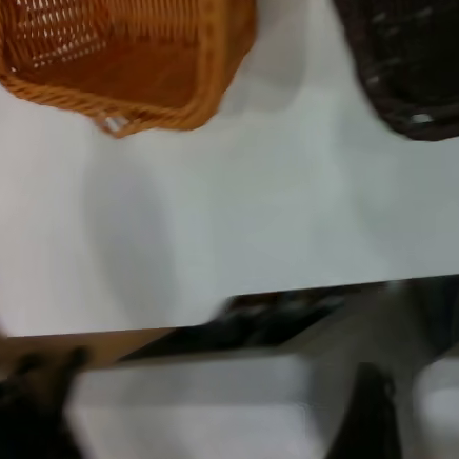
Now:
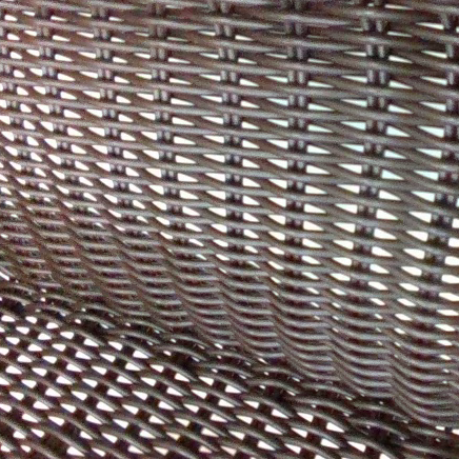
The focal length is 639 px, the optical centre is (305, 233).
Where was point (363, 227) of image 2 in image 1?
out of view
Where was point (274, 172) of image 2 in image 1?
out of view
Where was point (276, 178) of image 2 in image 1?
out of view
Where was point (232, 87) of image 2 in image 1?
out of view
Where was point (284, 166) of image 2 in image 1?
out of view
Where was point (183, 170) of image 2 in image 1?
out of view
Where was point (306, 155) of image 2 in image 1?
out of view
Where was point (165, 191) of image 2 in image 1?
out of view
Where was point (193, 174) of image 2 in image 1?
out of view
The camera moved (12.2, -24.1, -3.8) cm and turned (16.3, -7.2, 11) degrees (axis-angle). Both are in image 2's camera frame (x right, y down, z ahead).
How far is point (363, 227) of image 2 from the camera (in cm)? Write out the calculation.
Match in image 1: out of view, so can't triangulate
Depth ≈ 18.8 cm
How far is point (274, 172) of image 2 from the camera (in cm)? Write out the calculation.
Match in image 1: out of view, so can't triangulate
Depth ≈ 19.5 cm
